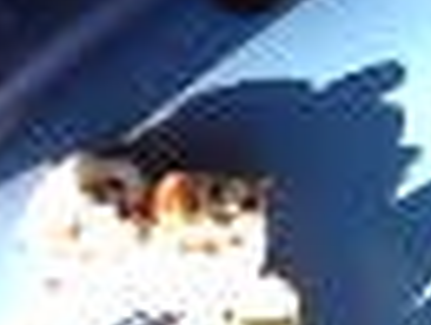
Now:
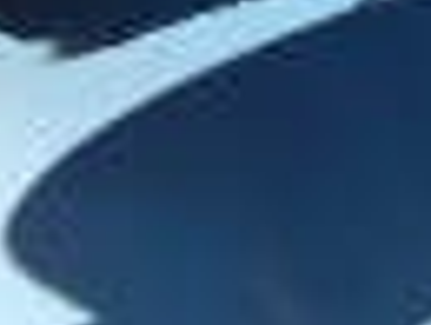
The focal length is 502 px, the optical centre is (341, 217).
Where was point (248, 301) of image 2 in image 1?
out of view
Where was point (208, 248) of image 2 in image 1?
out of view
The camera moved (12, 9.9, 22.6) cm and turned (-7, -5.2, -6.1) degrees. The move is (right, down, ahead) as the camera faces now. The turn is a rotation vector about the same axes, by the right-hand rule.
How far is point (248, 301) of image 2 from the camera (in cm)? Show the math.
In image 1: out of view, so can't triangulate
Depth ~ 24.1 cm
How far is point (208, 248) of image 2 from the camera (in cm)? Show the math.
In image 1: out of view, so can't triangulate
Depth ~ 22.5 cm
